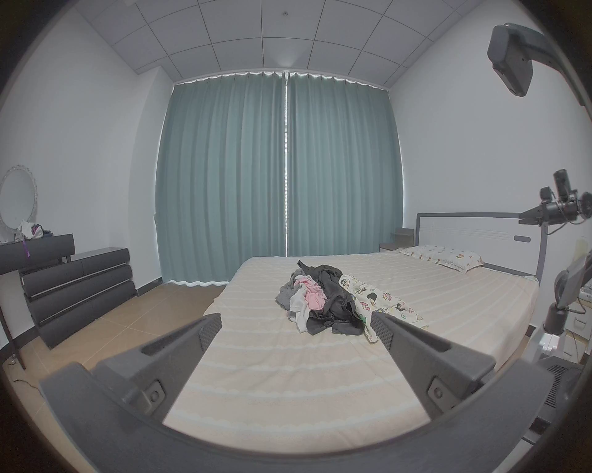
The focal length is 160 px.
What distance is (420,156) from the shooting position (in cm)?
152.5

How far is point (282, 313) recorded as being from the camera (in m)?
0.576

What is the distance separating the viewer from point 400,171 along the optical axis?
1907mm

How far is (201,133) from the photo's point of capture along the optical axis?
5.280ft

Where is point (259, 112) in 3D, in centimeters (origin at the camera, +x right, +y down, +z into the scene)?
(-44.0, -154.2, 165.7)

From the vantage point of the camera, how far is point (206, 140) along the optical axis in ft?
5.350

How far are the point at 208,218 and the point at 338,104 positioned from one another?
89.00 inches

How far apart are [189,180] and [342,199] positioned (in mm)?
1879

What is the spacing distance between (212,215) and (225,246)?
402 mm

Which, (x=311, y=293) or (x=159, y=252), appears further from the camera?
(x=159, y=252)

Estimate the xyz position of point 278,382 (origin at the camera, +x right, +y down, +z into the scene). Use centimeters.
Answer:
(-3.7, 32.4, 27.4)

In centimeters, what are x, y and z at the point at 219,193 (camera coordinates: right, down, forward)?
(-88.1, -49.4, 172.1)

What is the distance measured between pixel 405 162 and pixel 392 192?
47.9 cm

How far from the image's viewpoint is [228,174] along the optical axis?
170.8 cm

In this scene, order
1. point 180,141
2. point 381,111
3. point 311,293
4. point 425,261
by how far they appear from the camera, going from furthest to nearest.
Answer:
point 381,111, point 180,141, point 425,261, point 311,293

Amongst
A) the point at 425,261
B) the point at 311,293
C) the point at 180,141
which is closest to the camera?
the point at 311,293

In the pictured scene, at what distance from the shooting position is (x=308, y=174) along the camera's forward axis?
180.0cm

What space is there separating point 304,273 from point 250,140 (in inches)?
67.84

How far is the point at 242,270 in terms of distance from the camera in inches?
44.56

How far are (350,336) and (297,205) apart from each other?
1.553 meters

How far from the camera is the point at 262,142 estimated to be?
1.705m

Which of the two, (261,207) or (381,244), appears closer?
(261,207)
